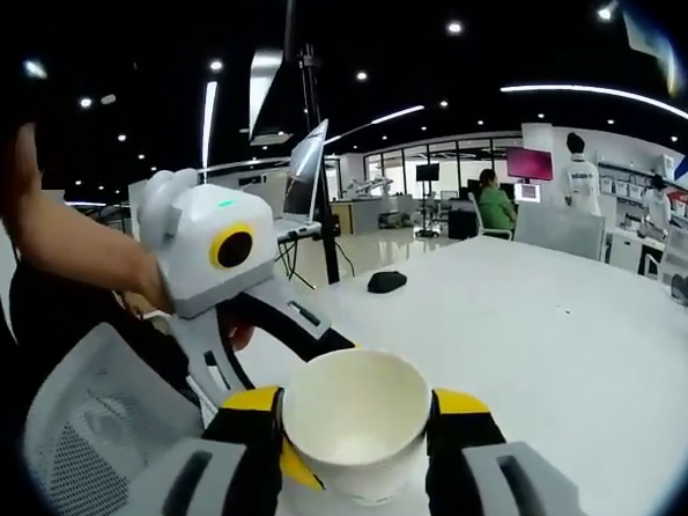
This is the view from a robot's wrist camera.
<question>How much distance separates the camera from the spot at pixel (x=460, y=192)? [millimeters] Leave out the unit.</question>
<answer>4469</answer>
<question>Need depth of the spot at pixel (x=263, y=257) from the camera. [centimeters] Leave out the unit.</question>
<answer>15.1</answer>
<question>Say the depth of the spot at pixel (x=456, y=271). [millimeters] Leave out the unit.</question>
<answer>627</answer>
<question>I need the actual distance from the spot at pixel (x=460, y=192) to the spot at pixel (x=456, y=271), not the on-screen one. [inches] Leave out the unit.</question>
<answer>180.4</answer>
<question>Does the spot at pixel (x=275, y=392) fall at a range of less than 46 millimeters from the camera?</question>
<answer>no</answer>
